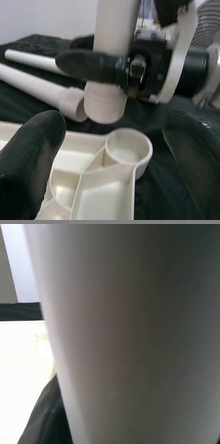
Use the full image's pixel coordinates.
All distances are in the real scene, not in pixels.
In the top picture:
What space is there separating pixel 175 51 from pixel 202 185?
3.62 inches

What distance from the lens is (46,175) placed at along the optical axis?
0.071 m

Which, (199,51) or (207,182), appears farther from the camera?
(199,51)

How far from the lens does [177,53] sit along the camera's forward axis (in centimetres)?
13.2

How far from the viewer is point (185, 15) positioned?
4.62 inches

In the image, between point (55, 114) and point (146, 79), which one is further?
point (146, 79)

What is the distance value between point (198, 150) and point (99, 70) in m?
0.086

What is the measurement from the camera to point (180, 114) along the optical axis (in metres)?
0.090

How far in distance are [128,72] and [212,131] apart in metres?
0.076

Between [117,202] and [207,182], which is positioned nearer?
[207,182]

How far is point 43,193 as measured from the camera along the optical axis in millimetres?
71

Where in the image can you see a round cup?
(127,149)

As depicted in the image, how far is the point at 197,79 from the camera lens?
0.150 m

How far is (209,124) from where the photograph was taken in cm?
7.4

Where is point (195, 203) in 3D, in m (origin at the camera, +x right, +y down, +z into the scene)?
(0.033, 0.036, 0.073)

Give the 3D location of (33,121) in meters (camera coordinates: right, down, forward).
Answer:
(-0.033, 0.005, 0.078)

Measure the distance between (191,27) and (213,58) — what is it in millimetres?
36

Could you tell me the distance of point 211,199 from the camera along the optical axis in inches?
2.59
